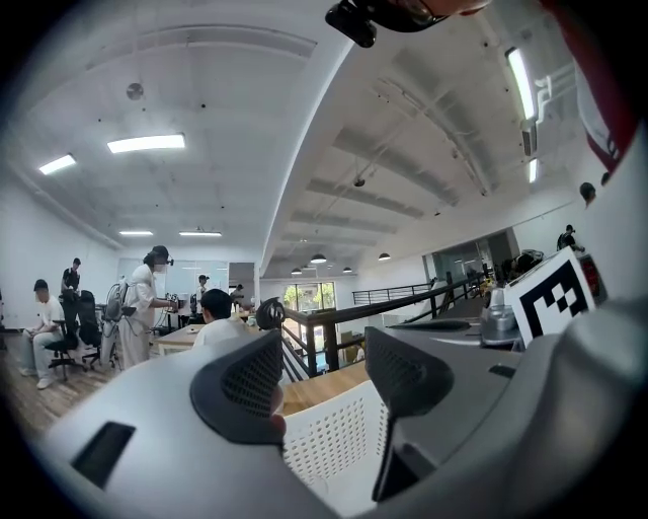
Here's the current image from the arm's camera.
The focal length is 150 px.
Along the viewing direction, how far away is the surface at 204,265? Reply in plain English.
The estimated depth of the surface at 204,265 from the camera is 427.0 cm.
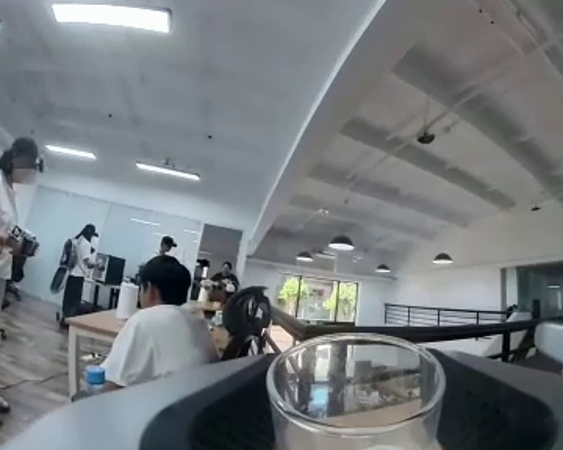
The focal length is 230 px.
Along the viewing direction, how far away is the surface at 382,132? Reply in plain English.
The estimated depth of the surface at 382,132 from the camera is 332.1 cm.
